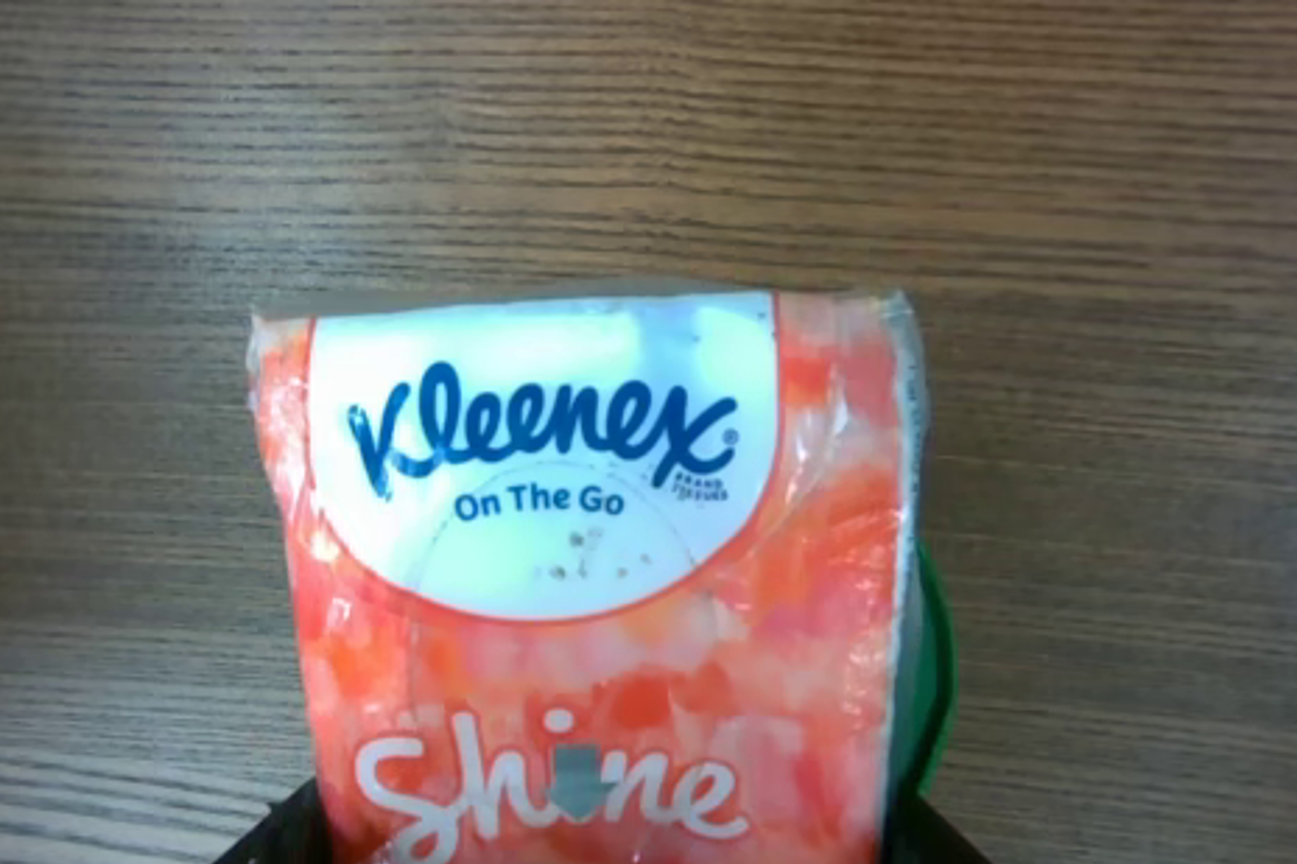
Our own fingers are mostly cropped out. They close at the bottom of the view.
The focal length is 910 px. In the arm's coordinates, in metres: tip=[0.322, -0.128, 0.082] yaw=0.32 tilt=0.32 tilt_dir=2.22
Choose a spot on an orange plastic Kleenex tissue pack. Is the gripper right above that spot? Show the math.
Orange plastic Kleenex tissue pack: pixel (599, 644)
Spot straight below the gripper: (594, 826)
Error right in the image ≈ 0.002 m
Error up in the image ≈ 0.027 m
Image right, in the arm's axes = (cos(yaw), sin(yaw)) = (cos(0.32), sin(0.32)) = (0.949, 0.315)
Image up, in the arm's axes = (-sin(yaw), cos(yaw)) = (-0.315, 0.949)
Move = error right × image right + error up × image up = 0.002 × (0.949, 0.315) + 0.027 × (-0.315, 0.949) = (-0.007, 0.026) m
Target = tip + move = (0.322, -0.128) + (-0.007, 0.026) = (0.315, -0.102) m
Length of the move = √((-0.007)² + 0.026²) = 0.027 m
Lined up (within 0.02 m)? 0.027 ≥ 0.02, so no
